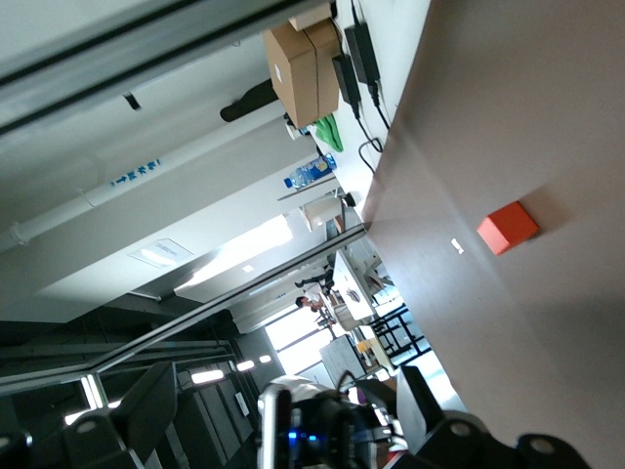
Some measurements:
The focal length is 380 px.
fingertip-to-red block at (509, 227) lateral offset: right by 11 in
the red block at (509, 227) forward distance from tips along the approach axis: 13 in
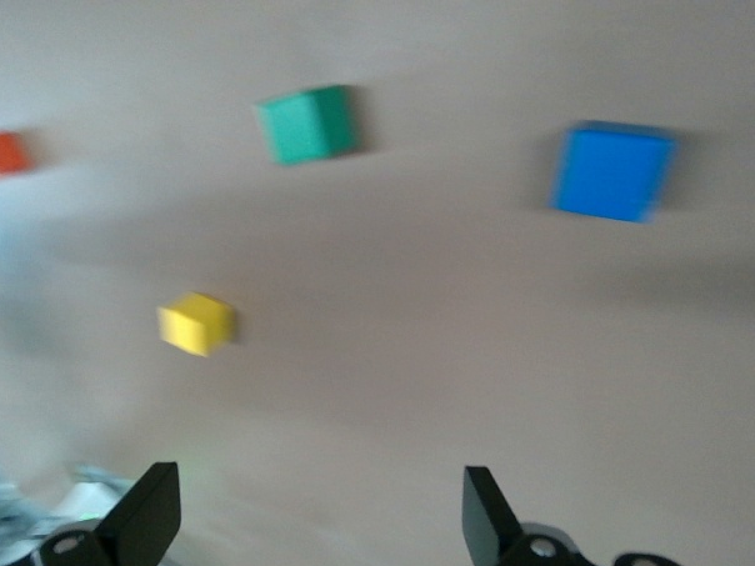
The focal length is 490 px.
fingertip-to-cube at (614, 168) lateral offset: right by 6 in
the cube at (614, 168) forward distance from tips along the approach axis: 5 in
